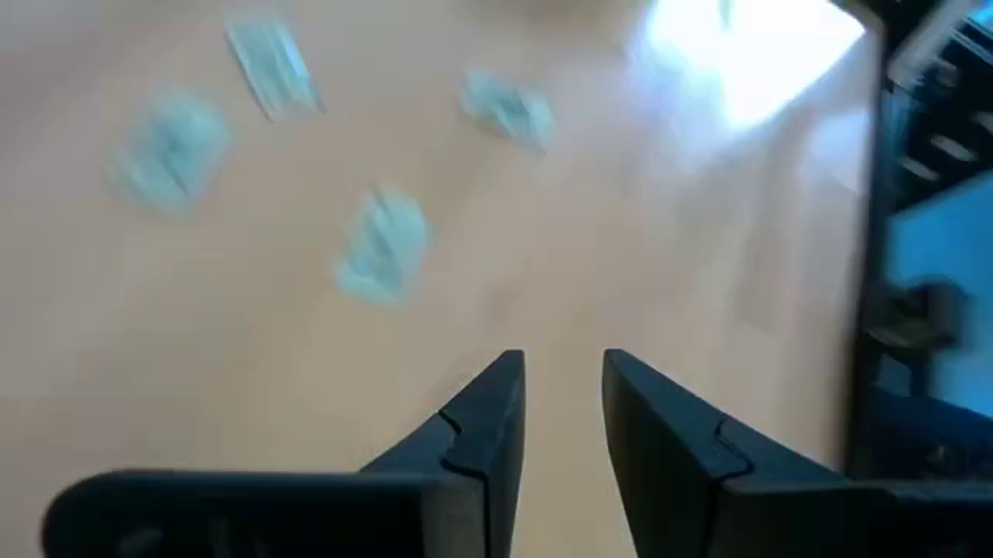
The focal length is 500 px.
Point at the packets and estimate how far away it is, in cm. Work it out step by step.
Position in the image: (380, 247)
Edges: (352, 233), (421, 263)
Apparent size = sqrt((421 - 352)^2 + (263 - 233)^2) = 75 px
Physical size ≈ 4.0 cm
Distance from the camera = focal length * physical size / apparent size = 500 * 4.0 / 75 = 26.7 cm
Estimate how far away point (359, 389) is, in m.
0.242
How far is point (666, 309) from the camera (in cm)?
32.1
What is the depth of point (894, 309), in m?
0.340
